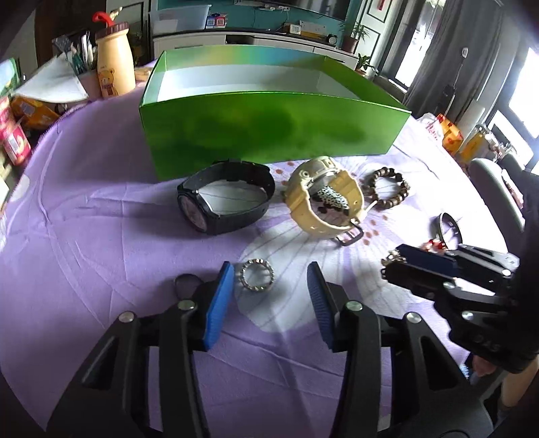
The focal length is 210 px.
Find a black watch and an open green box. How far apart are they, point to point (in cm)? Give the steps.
Black watch: at (226, 199), depth ~ 15.8 cm
Open green box: at (270, 125), depth ~ 15.1 cm
Difference across the image ~ 6.7 cm
Depth difference = 15.8 - 15.1 = 0.7 cm
Distance = sqrt(difference across the image**2 + depth difference**2) = sqrt(6.7**2 + 0.7**2) = 6.7 cm
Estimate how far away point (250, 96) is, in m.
0.123
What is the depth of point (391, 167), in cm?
23.2
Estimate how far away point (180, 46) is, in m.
1.143
